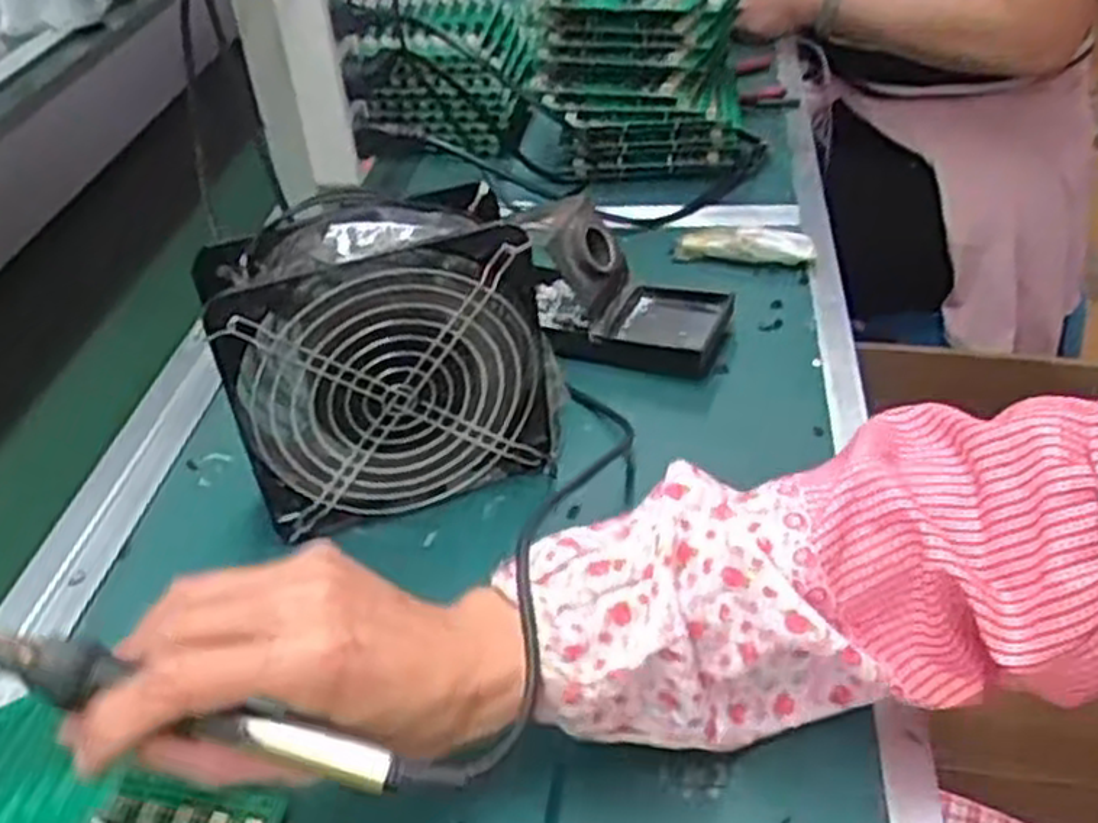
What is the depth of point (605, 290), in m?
0.583
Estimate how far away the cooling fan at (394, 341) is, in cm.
50.7
